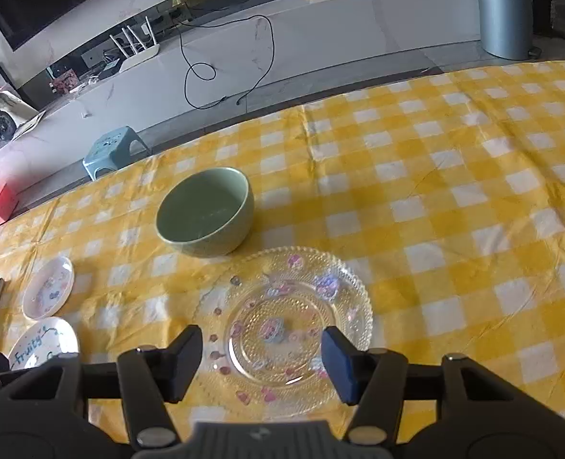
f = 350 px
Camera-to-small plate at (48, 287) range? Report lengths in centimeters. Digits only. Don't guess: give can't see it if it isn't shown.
39.9
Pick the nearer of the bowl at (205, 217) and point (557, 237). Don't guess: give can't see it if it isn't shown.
point (557, 237)
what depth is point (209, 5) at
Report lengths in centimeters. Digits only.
139.4
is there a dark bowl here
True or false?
false
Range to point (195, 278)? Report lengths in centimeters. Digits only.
33.9
